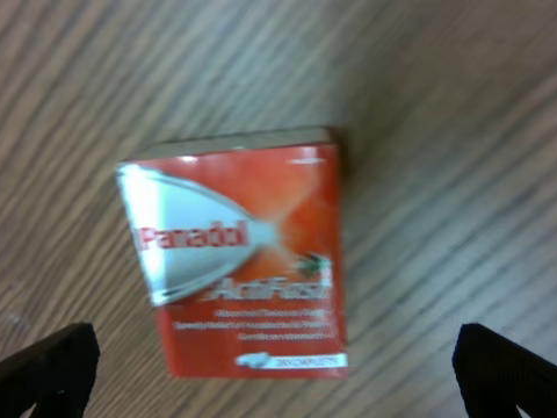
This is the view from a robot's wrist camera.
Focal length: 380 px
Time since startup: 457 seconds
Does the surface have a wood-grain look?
Yes, it does.
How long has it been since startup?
It has been 457 seconds since startup.
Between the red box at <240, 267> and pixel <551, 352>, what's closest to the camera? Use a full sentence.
Comparing the red box at <240, 267> and pixel <551, 352>, the smaller distance from the camera belongs to the red box at <240, 267>.
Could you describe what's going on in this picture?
A red Panadol box lies on a brown surface with a wood-grain pattern. The dark tips of a gripper show at the lower left and lower right edges, and the picture is somewhat blurry.
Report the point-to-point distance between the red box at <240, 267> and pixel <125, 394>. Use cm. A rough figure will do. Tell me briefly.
Straight-line distance, the red box at <240, 267> to pixel <125, 394>: 12cm.
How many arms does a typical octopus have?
Eight arms.
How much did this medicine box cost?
Can't tell from the photo.
